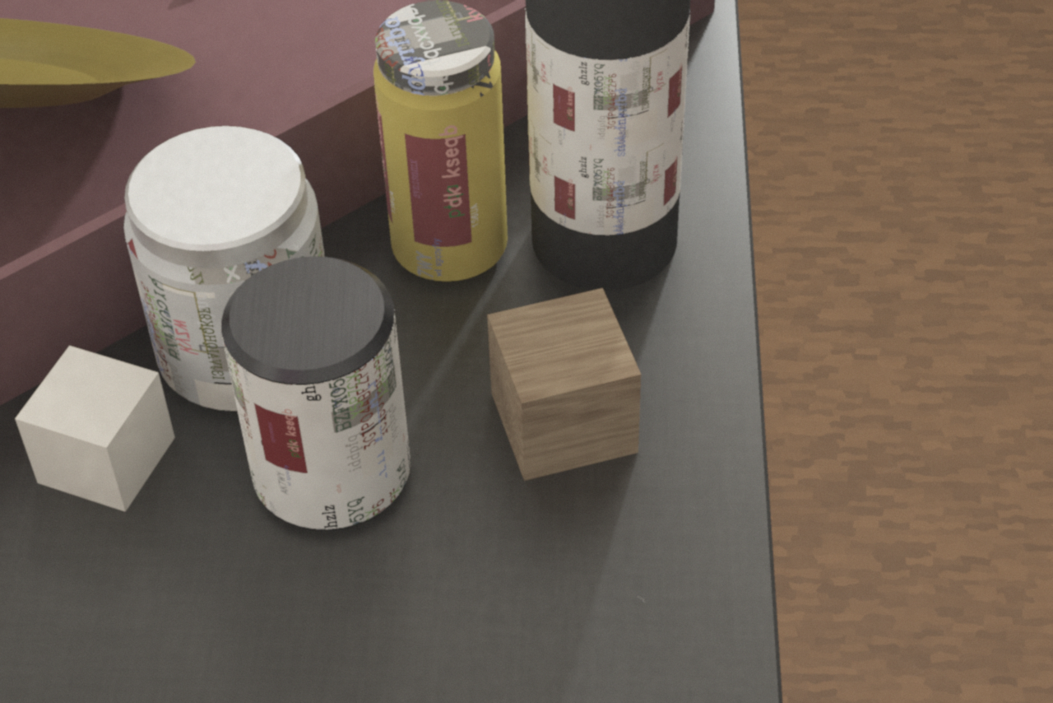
Which is farther away in this picture, the surface at <907, 449> or the jar at <211, 242>? Reply in plain English.
=> I think the surface at <907, 449>.
Tell me how far into the scene the surface at <459, 94> sits, measured from the camera. Report lengths in m. Reply in plain English.
=> It's roughly 0.873 m from the lens.
Depth estimate for the can at <318, 390>, please. Report lengths in m. Reply in plain English.
=> Roughly 0.785 m.
If I'm looking through this camera, how far away is the block at <96, 427> (m)? Reply in plain English.
=> Its depth is about 0.844 m.
I'd like the distance from the camera to the surface at <116, 125>. Report lengths in m. Reply in plain English.
=> Somewhere near 1.046 m.
Okay, the surface at <446, 39> versus the surface at <80, 159>: which one's closer to the camera? Reply in plain English.
=> It looks like the surface at <446, 39> is nearer.
Which is closest to the camera between the surface at <607, 61> and the surface at <933, 471>? Reply in plain English.
=> The surface at <607, 61> is nearer.
Please compute the straight-line distance between the jar at <211, 242> and the surface at <933, 471>. Report lengths in m. Reply in plain English.
=> My estimate is 1.357 m.
